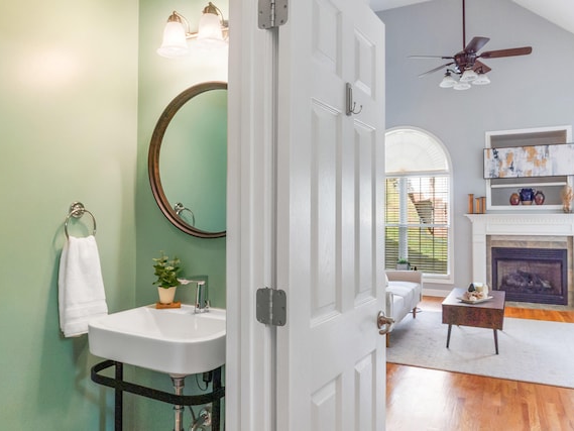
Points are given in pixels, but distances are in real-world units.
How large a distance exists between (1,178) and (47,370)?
77cm

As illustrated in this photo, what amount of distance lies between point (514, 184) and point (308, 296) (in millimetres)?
6266

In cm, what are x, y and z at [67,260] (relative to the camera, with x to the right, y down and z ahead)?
(-89, 18, 168)

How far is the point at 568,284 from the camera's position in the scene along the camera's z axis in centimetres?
594

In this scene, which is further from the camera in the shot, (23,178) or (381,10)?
(381,10)

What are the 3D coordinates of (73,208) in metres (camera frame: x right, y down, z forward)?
(-0.90, -0.03, 1.75)

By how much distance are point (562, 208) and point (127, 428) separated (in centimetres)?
624

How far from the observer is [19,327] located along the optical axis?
156 cm

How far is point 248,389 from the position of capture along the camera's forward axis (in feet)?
3.58

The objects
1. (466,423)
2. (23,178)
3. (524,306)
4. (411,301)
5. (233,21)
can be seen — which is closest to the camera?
(233,21)

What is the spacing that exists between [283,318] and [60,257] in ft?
3.70

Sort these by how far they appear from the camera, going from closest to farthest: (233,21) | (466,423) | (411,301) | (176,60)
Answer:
(233,21) < (176,60) < (466,423) < (411,301)

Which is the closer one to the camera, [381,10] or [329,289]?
[329,289]

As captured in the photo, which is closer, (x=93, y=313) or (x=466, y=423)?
(x=93, y=313)

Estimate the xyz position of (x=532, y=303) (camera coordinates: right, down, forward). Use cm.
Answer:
(355, 127, 611)

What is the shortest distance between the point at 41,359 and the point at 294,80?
145cm

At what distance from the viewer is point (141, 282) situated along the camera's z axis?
201cm

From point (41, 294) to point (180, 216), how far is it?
626mm

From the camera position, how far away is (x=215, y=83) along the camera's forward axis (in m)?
1.80

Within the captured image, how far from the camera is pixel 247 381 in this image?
109 centimetres

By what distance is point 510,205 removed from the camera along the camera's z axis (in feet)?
20.6

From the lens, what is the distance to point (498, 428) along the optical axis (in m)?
2.52

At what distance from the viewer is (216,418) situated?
4.97ft
